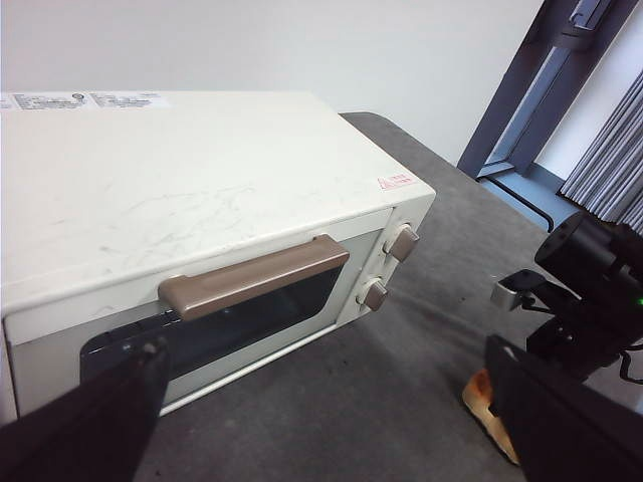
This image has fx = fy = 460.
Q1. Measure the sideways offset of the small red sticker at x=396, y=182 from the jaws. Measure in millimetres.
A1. 62 mm to the right

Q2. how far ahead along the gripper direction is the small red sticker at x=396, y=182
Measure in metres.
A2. roughly 0.313 m

